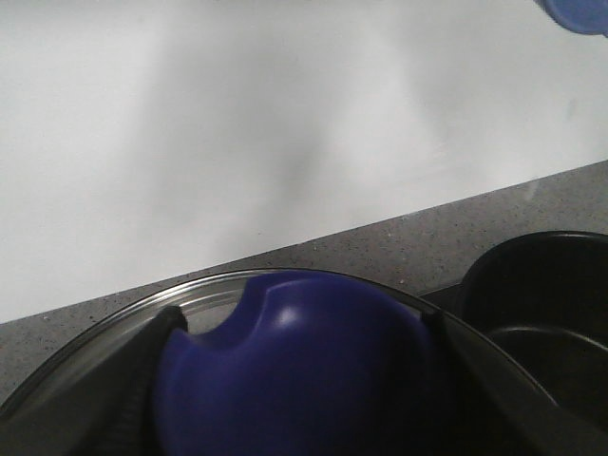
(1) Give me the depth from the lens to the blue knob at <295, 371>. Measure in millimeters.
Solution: 109 millimeters.
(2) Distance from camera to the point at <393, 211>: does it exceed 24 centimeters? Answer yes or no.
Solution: Yes.
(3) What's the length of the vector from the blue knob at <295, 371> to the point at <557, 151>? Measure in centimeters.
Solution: 53.8 centimeters.
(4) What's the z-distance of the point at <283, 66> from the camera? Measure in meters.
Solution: 0.340 meters.
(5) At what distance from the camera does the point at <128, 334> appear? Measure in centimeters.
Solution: 18.0 centimeters.
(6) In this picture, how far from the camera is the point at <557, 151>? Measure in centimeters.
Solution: 54.7 centimeters.
